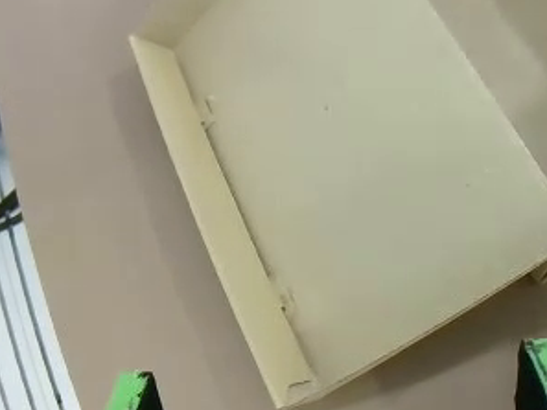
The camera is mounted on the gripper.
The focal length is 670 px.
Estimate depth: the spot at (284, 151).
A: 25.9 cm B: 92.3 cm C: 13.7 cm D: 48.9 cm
D
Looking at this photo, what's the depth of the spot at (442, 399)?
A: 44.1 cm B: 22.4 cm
A
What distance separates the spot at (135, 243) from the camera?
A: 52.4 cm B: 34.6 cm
A
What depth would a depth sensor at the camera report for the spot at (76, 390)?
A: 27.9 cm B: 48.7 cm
B
